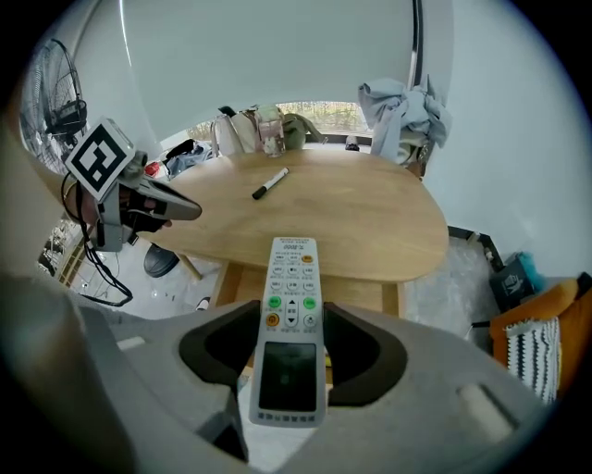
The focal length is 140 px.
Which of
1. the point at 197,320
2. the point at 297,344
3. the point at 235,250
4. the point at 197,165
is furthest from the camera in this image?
the point at 197,165

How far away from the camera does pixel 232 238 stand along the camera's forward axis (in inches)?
9.81

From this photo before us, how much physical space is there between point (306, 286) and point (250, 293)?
8.58 inches

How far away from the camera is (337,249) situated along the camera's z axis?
21.2 centimetres

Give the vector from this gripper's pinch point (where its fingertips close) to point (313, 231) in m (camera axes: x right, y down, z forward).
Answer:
(0.041, -0.054, 0.133)

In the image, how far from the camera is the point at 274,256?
127mm

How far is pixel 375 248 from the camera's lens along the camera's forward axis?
0.672ft

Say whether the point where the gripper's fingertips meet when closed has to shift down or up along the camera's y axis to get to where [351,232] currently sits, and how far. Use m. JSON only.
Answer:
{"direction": "up", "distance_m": 0.052}

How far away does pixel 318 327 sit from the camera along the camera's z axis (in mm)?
93

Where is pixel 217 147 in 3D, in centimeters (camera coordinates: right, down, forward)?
(-38.7, -43.5, 60.1)

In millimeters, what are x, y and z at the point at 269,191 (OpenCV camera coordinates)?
(-58, -102, 333)

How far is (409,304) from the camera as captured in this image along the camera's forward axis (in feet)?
1.589

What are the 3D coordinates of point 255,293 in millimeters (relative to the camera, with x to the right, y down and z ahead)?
(-81, 130, 281)

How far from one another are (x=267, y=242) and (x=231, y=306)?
15.1cm

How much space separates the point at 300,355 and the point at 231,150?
74.1cm

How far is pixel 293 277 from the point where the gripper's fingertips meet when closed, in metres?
0.019

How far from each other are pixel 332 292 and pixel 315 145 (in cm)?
72.9

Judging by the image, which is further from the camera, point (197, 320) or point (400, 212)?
point (400, 212)

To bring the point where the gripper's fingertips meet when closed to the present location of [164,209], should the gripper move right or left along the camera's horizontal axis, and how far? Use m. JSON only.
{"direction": "left", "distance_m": 0.162}

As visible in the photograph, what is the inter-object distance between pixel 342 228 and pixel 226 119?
0.630m

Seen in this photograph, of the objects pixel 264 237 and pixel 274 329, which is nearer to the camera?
pixel 274 329

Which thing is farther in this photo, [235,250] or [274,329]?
[235,250]

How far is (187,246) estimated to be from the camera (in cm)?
24.8

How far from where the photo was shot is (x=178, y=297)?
23.79 inches

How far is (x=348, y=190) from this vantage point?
30.7 centimetres

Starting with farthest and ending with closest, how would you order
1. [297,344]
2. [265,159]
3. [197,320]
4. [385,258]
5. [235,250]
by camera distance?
[265,159] > [235,250] > [385,258] > [297,344] > [197,320]

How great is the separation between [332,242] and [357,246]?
41mm
